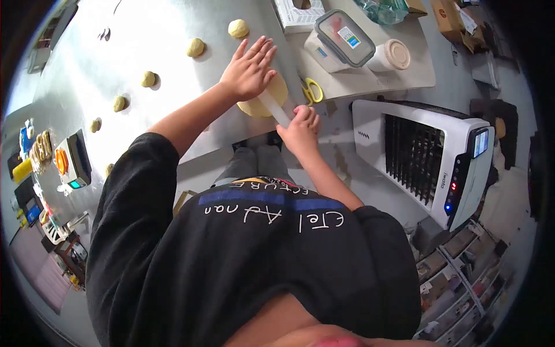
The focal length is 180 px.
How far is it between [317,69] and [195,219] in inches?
17.67

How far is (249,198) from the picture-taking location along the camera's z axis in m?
0.192

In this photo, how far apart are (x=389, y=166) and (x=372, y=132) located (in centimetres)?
23.8

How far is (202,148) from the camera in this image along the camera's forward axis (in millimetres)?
441

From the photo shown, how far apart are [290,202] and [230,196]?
0.071 m

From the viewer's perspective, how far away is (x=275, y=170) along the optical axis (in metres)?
0.996

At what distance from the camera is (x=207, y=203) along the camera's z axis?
0.177 meters

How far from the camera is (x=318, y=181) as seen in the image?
36.4cm

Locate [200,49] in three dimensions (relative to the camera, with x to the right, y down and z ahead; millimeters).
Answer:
(-162, -289, 301)

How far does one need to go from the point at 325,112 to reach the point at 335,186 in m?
0.979

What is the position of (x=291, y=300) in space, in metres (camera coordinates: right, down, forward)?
(0.019, 0.116, 0.137)

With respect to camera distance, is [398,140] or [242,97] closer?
[242,97]

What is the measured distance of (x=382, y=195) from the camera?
1591 millimetres

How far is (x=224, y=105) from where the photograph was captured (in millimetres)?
305

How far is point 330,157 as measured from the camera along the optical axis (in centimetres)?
130.1

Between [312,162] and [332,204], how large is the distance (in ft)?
0.528

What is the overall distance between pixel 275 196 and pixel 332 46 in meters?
0.294

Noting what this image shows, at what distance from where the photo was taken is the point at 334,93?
423mm

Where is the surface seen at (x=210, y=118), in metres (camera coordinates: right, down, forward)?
(-0.112, -0.107, 0.296)
